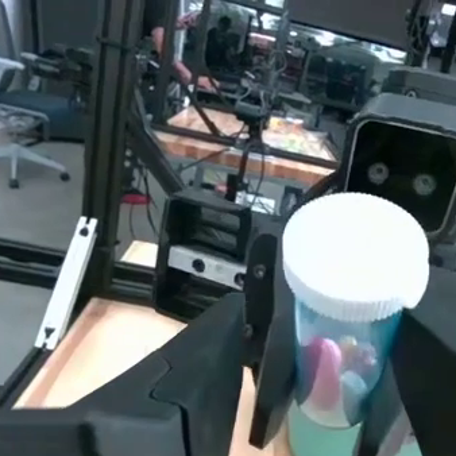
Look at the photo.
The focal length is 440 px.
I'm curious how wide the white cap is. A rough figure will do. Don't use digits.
twenty-eight millimetres
